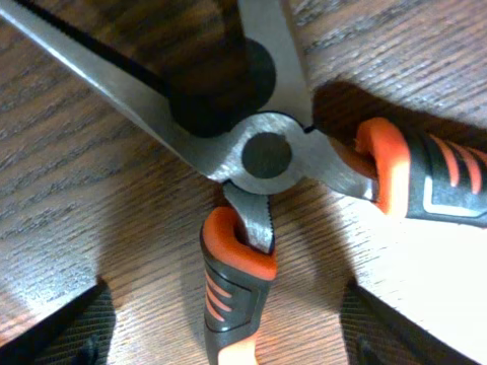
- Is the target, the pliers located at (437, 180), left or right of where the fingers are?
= right
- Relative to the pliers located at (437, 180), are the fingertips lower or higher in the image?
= lower
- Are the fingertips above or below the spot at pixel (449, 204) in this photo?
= below
